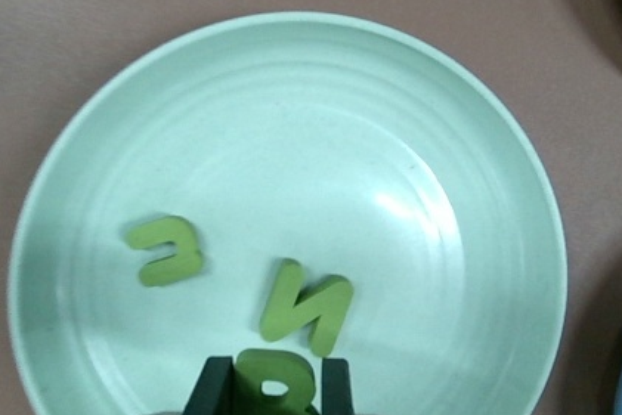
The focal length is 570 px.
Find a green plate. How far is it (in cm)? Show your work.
Position in the image: (318, 141)
Endpoints: (17, 227), (562, 235)
Size in the image = √((562 - 17)² + (235 - 227)²) = 545 px
Real size ≈ 19.5 cm
Distance from the camera = focal length · real size / size in the image = 570 · 19.5 / 545 = 20.4 cm
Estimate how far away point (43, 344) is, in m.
0.198
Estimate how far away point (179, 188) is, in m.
0.216
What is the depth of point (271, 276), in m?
0.226
